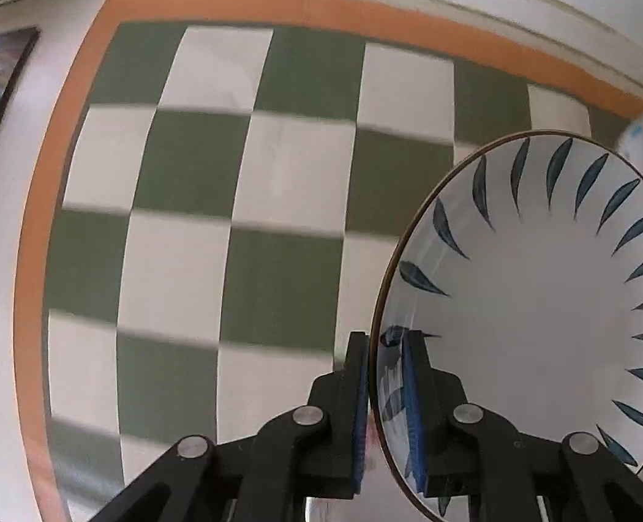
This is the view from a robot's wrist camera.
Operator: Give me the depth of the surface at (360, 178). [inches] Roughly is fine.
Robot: 10 inches.
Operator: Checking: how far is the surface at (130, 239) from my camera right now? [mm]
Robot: 232 millimeters.
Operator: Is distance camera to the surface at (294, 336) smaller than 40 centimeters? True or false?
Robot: True.
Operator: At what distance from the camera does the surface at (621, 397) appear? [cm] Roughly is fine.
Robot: 14 centimeters.
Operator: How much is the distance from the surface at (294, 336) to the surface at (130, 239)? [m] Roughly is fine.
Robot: 0.13 meters.
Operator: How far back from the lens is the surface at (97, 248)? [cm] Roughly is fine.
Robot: 23 centimeters.
